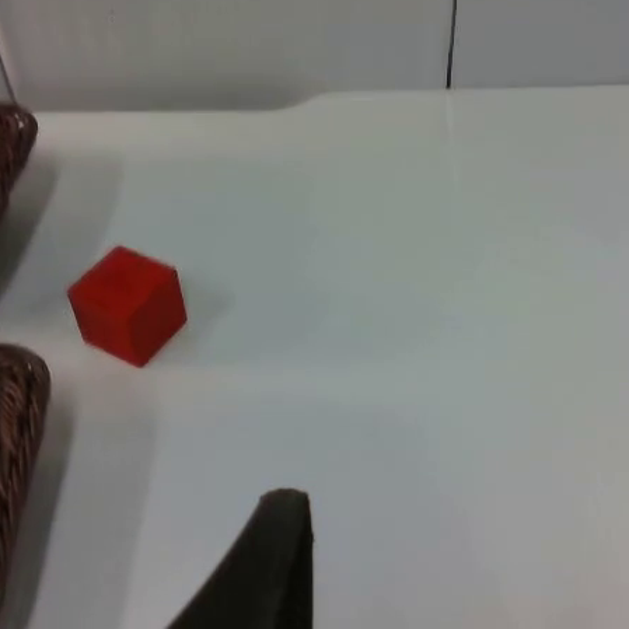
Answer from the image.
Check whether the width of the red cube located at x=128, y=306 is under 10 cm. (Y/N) Y
